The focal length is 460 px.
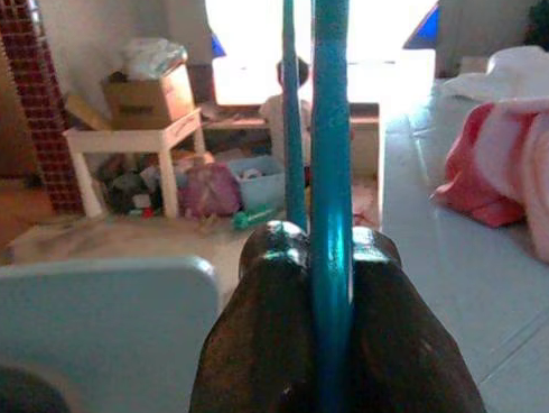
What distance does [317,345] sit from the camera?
64 millimetres

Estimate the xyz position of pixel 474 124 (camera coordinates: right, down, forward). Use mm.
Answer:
(118, -49, 264)

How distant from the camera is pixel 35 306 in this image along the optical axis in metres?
0.433

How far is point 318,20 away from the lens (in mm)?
76

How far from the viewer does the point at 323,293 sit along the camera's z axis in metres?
0.066

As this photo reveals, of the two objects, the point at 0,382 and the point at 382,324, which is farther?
the point at 0,382

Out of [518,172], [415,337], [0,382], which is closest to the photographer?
[415,337]

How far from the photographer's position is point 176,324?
0.443 m

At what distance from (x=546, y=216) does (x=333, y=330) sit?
0.206m

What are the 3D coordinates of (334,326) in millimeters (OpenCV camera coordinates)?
(9, 17, 65)

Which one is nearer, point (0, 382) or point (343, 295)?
point (343, 295)

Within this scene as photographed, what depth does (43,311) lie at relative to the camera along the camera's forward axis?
17.08 inches

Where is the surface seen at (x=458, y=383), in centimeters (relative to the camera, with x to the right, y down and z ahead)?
(2.4, 2.3, 5.7)

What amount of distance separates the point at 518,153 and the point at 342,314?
233 mm

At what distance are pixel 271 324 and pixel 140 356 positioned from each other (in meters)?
0.432

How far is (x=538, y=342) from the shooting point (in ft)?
0.525

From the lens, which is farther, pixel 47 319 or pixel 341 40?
pixel 47 319

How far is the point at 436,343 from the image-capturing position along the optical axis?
6.0 centimetres

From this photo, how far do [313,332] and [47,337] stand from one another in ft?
1.478

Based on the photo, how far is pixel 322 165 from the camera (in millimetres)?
72

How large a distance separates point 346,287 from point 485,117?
9.09 inches

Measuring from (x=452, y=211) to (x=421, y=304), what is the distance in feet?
0.681

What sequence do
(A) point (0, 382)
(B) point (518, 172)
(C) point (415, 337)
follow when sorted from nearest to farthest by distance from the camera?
(C) point (415, 337), (B) point (518, 172), (A) point (0, 382)
